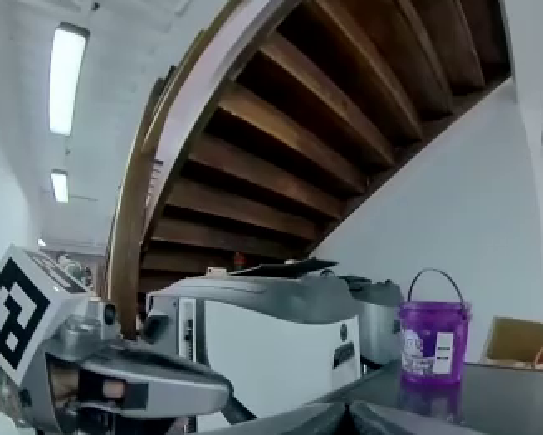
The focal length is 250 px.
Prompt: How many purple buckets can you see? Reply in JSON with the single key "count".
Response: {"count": 1}

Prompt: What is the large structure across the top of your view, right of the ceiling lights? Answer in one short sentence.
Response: It is the underside of a curved wooden staircase.

Prompt: Distance from the wooden staircase seen at [322, 93] to the purple bucket seen at [434, 339] in feet?
Response: roughly 3.9 feet

Prompt: Need depth of the purple bucket seen at [434, 339] from the camera. (Unit: feet)
Response: roughly 1.2 feet

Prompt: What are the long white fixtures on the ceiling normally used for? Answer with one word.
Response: Lighting

